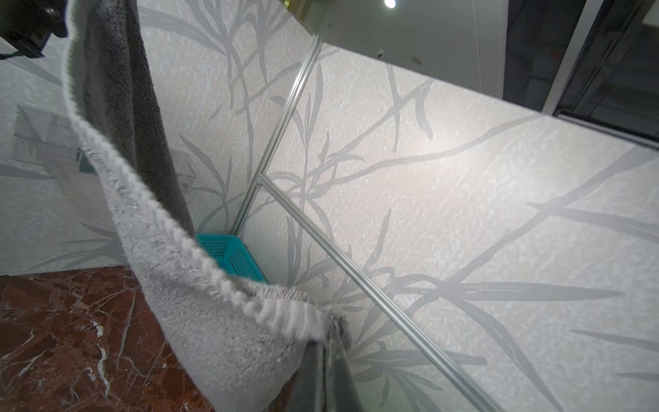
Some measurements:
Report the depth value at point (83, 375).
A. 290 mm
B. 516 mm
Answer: B.
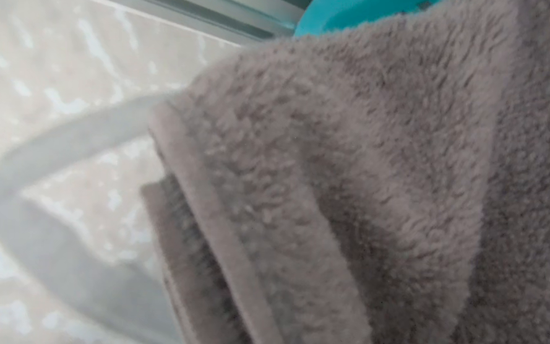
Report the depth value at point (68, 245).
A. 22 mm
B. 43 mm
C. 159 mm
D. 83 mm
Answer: C.
